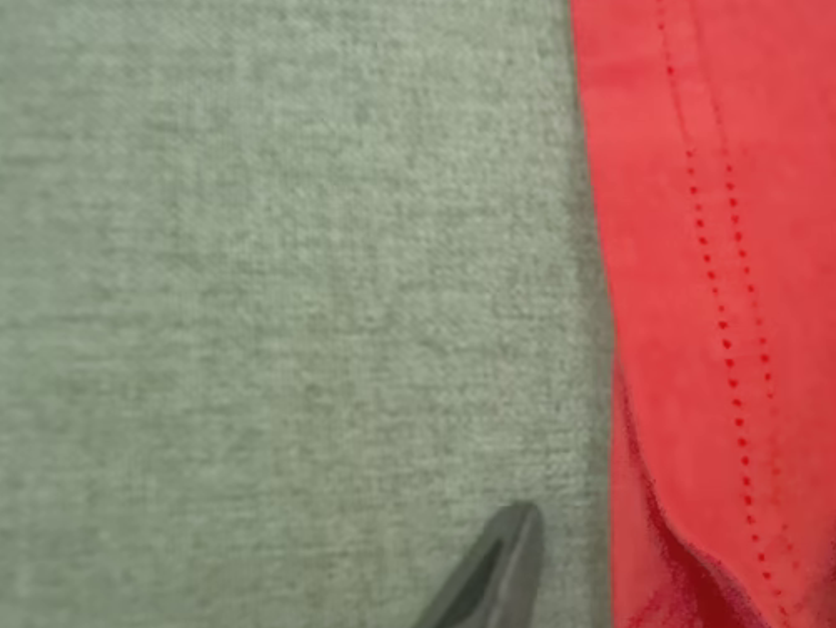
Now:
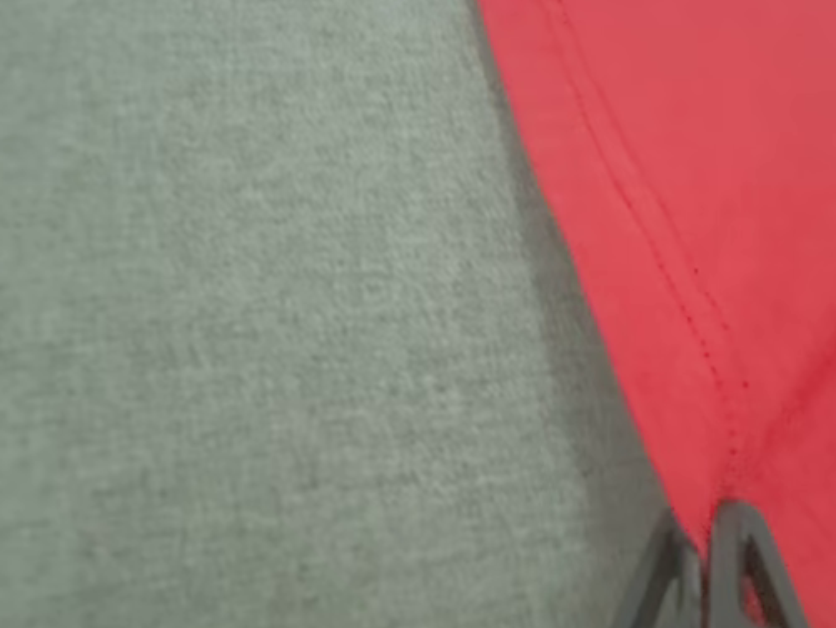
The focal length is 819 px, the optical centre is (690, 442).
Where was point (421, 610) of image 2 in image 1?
[112, 41]
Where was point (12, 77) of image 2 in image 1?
out of view
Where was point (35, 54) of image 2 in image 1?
out of view
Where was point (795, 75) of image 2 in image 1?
out of view
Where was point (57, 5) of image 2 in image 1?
out of view
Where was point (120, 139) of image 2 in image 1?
out of view
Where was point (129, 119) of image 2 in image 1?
out of view
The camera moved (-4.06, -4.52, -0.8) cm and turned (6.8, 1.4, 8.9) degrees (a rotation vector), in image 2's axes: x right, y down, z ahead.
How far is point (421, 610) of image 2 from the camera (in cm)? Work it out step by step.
Same point in image 1: (112, 41)
Lens distortion: too large to triangulate
Estimated depth ≈ 10.2 cm
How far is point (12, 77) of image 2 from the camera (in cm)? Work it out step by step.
Same point in image 1: out of view, so can't triangulate
Estimated depth ≈ 12.7 cm
